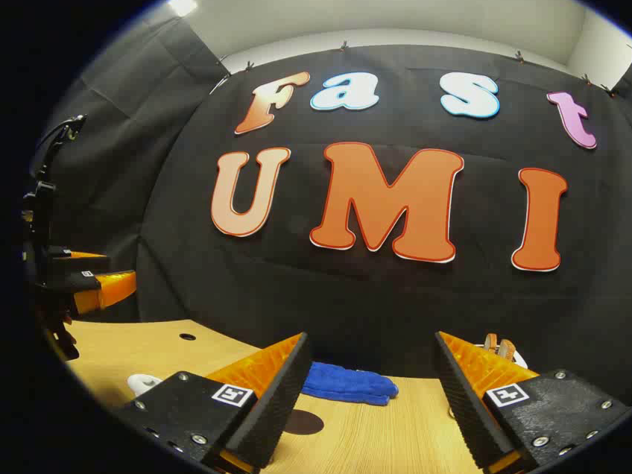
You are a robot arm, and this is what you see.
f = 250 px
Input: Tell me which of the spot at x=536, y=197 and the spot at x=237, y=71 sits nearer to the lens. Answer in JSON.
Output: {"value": "spot at x=536, y=197"}
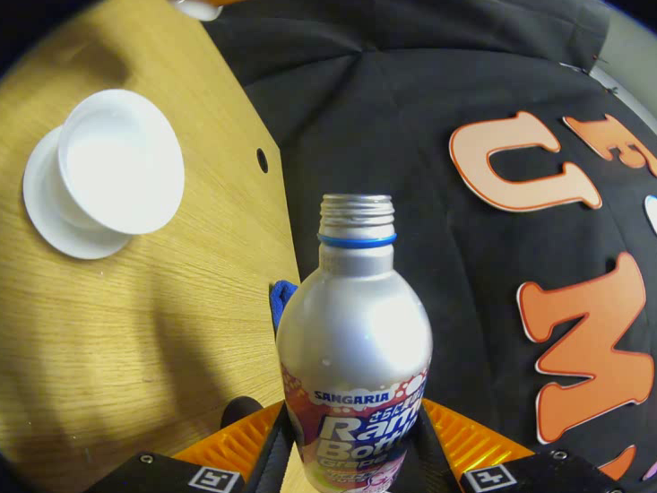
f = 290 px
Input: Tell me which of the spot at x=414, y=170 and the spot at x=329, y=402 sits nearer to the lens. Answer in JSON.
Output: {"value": "spot at x=329, y=402"}
